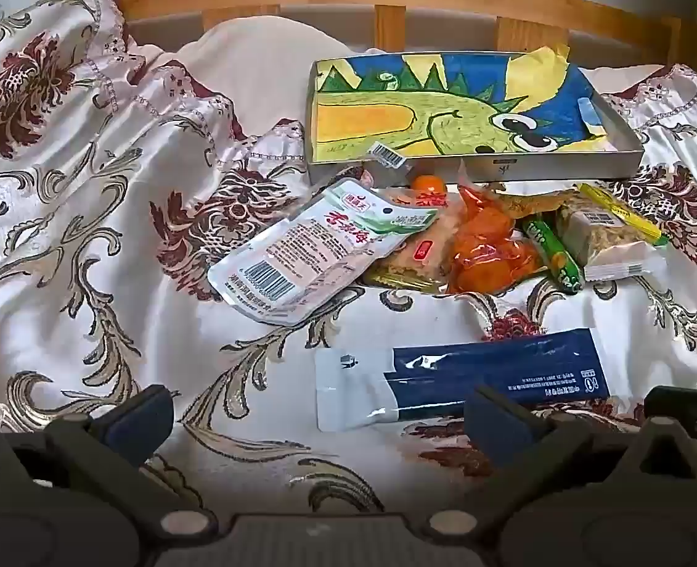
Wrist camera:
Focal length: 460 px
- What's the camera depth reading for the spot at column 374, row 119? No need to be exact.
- 50 cm
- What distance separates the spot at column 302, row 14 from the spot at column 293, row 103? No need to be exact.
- 17 cm
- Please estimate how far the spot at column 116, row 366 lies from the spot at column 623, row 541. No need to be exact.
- 24 cm
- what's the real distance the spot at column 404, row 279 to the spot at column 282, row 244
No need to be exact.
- 9 cm
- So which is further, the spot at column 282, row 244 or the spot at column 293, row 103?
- The spot at column 293, row 103
